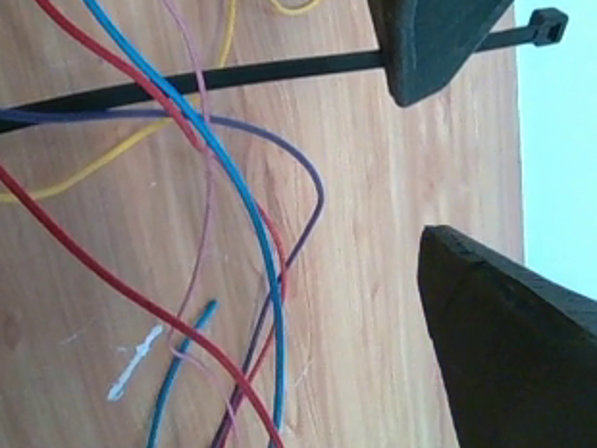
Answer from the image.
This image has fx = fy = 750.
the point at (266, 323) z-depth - 10.5 in
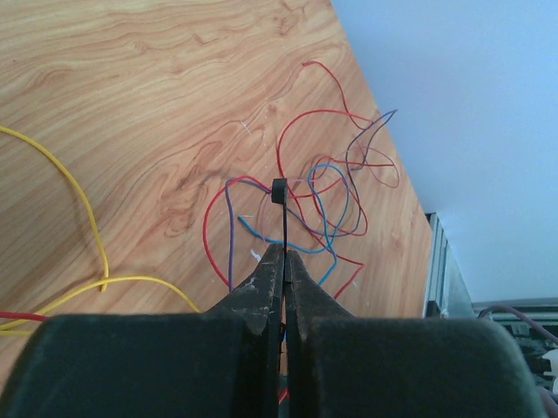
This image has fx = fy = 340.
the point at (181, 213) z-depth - 8.0 in
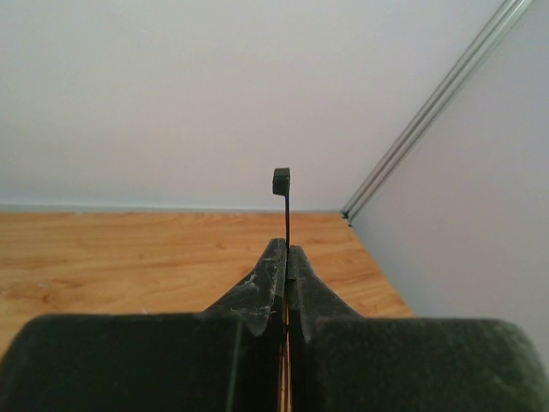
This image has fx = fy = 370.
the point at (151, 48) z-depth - 18.9 in
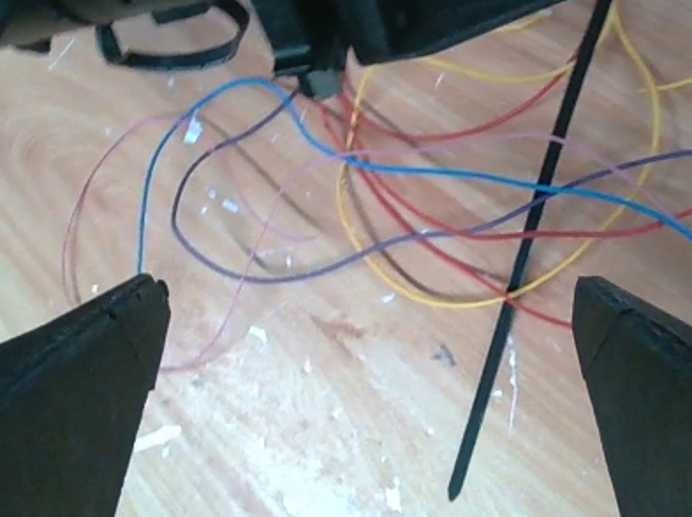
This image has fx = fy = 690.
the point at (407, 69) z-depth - 10.9 in
